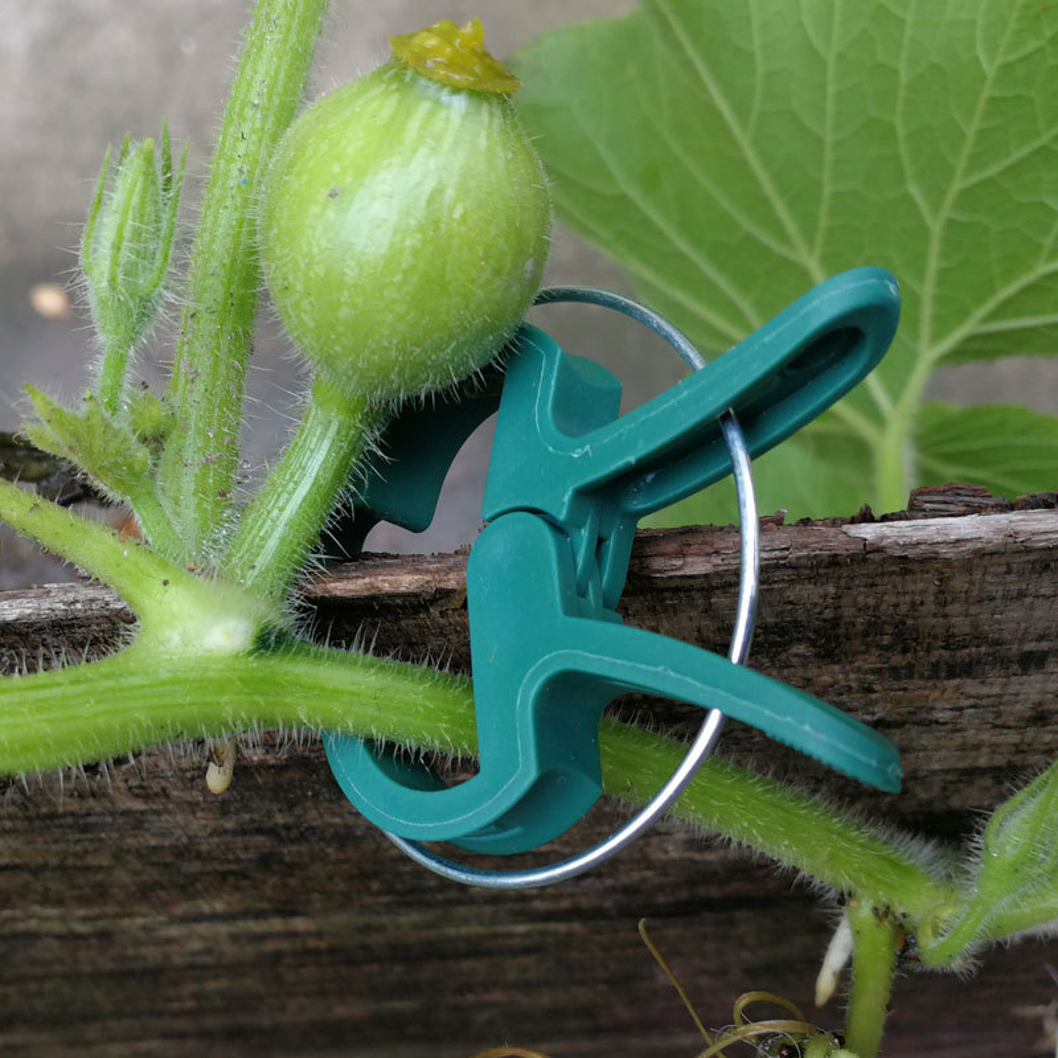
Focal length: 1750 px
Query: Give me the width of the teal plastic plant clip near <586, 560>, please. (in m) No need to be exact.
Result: 0.05
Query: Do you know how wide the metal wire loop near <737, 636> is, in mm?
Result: 40
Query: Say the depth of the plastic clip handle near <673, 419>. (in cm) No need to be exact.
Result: 13
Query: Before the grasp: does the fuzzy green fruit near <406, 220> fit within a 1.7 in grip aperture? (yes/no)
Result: Yes
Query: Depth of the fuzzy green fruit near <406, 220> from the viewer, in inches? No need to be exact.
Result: 5
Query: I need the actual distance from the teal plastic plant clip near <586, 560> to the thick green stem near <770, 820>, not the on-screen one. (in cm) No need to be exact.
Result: 3
